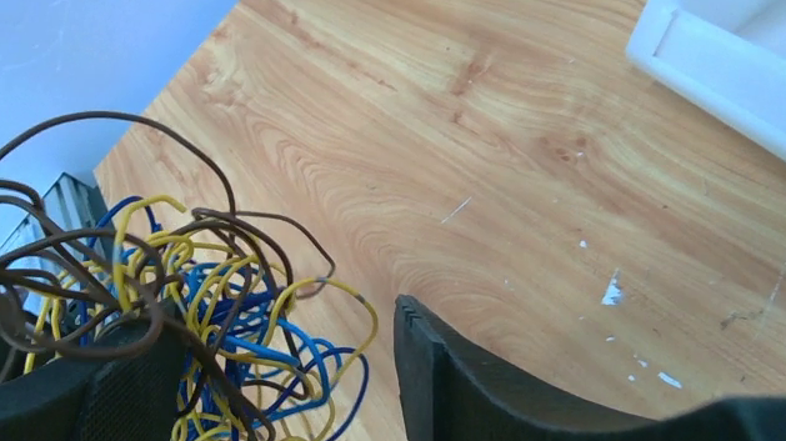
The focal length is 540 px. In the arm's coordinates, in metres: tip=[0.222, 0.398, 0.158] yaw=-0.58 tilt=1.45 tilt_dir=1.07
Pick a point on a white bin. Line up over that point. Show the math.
White bin: at (751, 55)
Going straight down, the gripper lands at: (472, 419)
Error right in the image ≈ 0.147 m
Error up in the image ≈ 0.108 m
Image right, in the arm's axes = (cos(yaw), sin(yaw)) = (cos(-0.58), sin(-0.58)) = (0.836, -0.548)
Image up, in the arm's axes = (-sin(yaw), cos(yaw)) = (0.548, 0.836)
Move = error right × image right + error up × image up = 0.147 × (0.836, -0.548) + 0.108 × (0.548, 0.836) = (0.182, 0.010) m
New position = tip + move = (0.222, 0.398) + (0.182, 0.010) = (0.404, 0.408) m
Distance to move = √(0.182² + 0.010²) = 0.182 m
Lined up before moving (within 0.02 m)? 0.182 ≥ 0.02, so no
